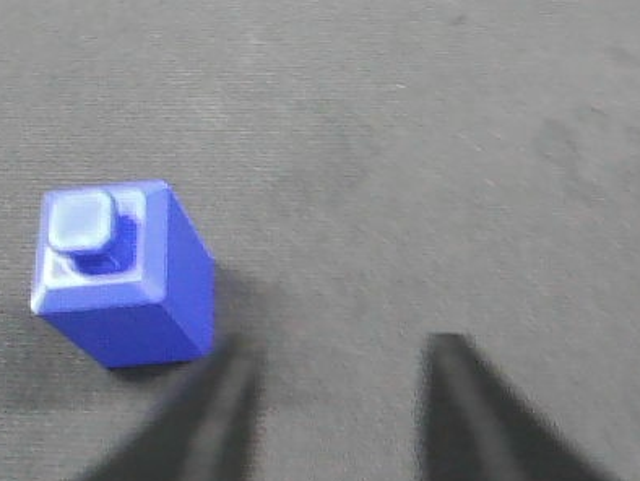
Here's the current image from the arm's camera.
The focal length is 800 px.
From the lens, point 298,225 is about 13.7 inches away.
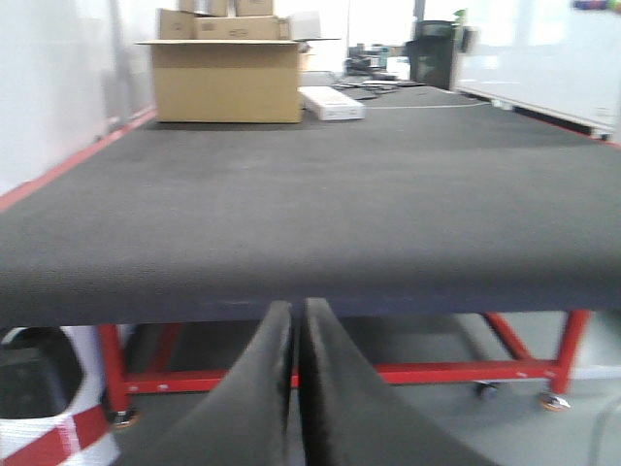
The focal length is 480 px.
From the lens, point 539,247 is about 25.8 inches away.
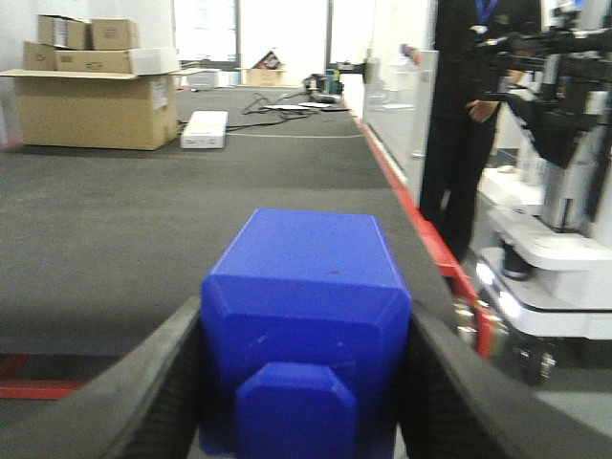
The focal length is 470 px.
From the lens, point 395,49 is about 62.5 inches away.
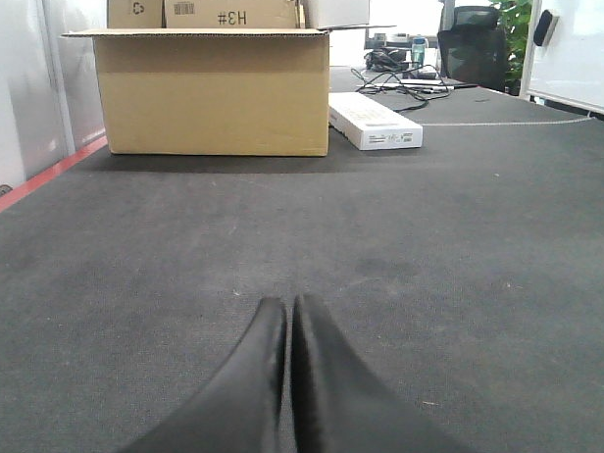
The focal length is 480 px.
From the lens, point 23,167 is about 34.3 inches away.
